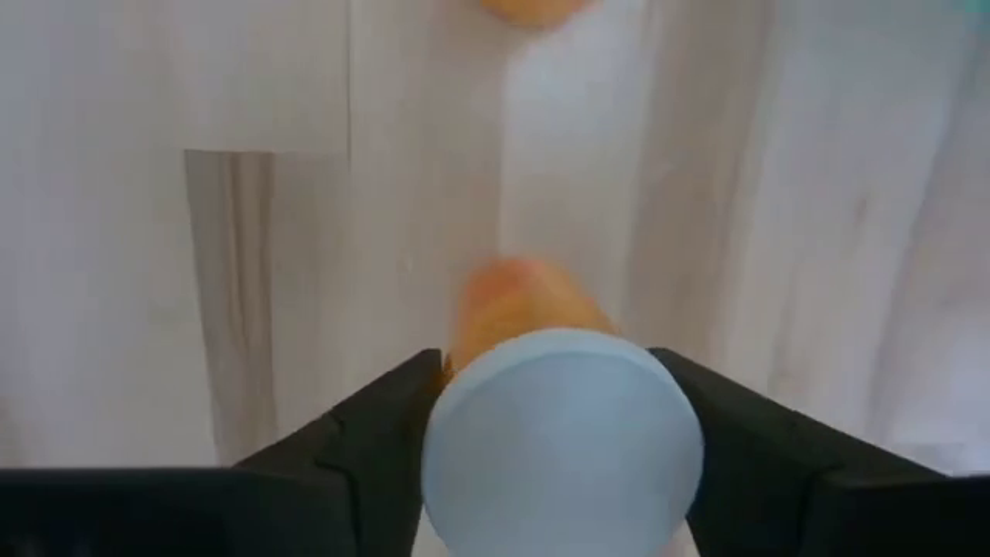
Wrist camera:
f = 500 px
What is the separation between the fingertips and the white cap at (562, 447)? 1.0 inches
